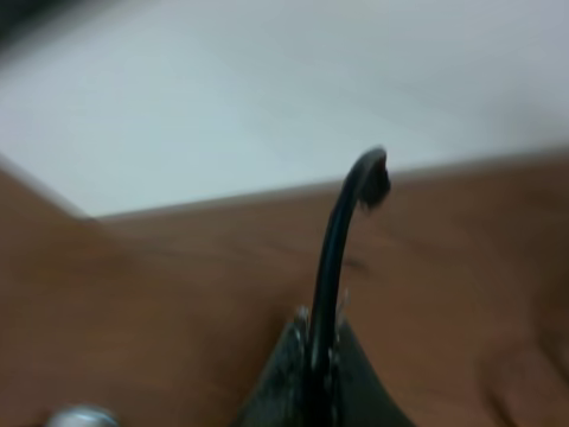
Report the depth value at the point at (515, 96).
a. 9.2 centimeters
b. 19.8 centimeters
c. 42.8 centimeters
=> c
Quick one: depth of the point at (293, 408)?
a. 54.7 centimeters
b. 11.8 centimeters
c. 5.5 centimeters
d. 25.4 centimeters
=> c
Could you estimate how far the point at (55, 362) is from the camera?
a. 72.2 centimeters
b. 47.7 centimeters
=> a
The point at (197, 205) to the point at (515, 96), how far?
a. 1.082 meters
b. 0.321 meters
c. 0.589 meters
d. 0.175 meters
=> c
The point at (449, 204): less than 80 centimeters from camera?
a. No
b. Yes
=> b
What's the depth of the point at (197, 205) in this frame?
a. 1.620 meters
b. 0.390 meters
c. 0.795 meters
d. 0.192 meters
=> c
